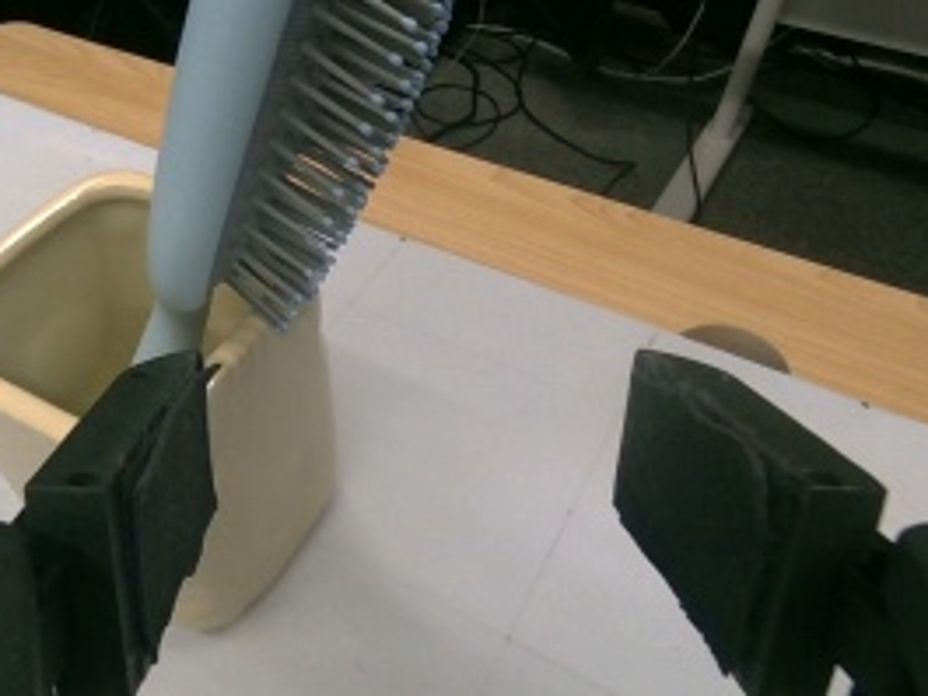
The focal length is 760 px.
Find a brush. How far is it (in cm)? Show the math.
Position in the image: (309, 47)
Edge pixels: (162, 140), (372, 179)
Size in the image = sqrt((372 - 162)^2 + (179 - 140)^2) = 214 px
Actual size: about 4.1 cm
Distance = focal length * actual size / size in the image = 760 * 4.1 / 214 = 14.6 cm
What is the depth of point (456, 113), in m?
1.617
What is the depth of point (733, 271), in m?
0.363
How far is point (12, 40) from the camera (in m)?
0.541
